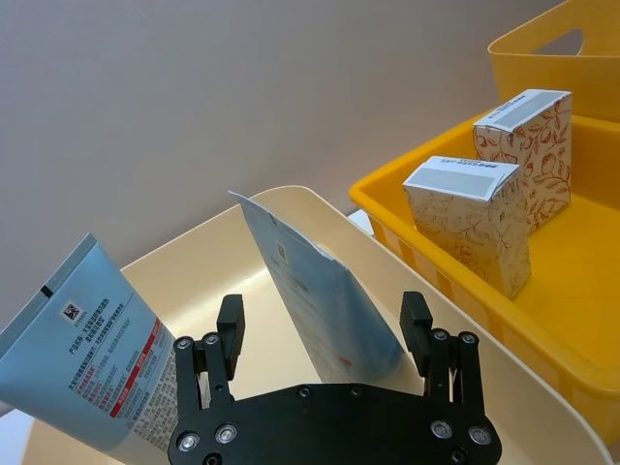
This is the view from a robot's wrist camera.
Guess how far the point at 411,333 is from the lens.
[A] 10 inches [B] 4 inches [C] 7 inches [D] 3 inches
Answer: [C]
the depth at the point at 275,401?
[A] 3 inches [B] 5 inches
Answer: [B]
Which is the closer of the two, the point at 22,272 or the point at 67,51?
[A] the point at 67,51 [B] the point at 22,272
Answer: [A]
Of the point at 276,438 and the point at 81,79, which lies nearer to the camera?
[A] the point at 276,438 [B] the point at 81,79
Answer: [A]
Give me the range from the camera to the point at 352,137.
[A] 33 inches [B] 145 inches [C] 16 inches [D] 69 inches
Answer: [C]
